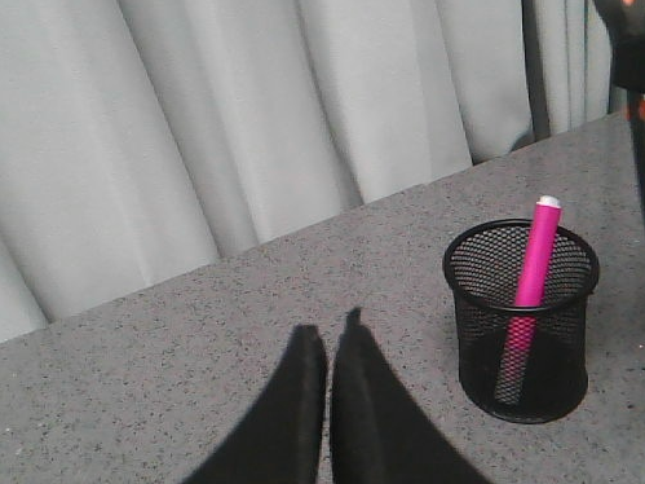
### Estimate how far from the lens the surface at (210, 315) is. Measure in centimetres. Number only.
54.6

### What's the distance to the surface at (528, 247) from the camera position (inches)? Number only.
15.4

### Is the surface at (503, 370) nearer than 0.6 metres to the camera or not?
Yes

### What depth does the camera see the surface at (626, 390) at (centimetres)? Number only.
41.5

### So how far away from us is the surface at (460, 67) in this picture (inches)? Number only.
25.7

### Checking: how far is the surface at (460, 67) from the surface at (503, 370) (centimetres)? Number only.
36.8

